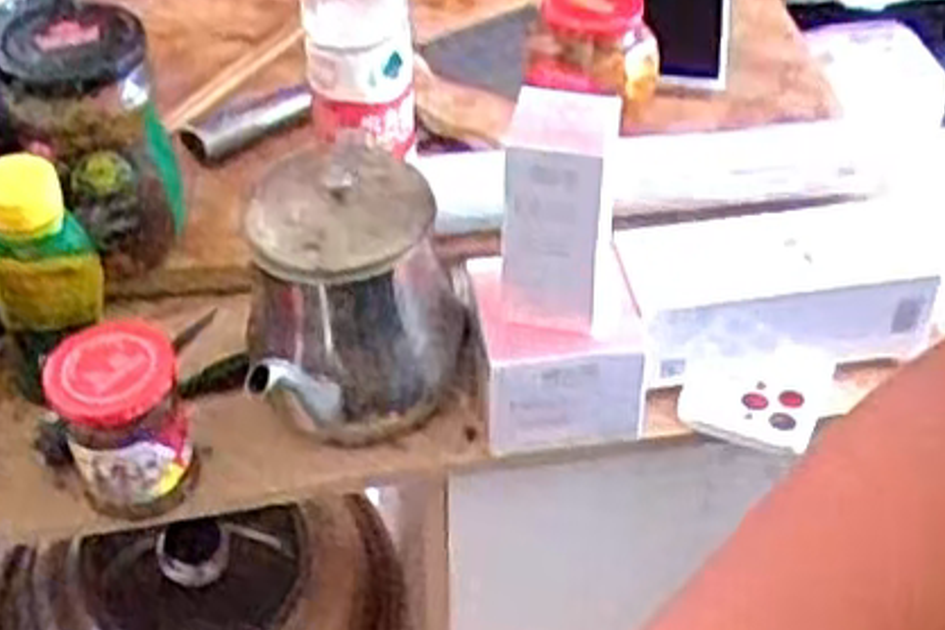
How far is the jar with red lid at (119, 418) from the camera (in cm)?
80.0
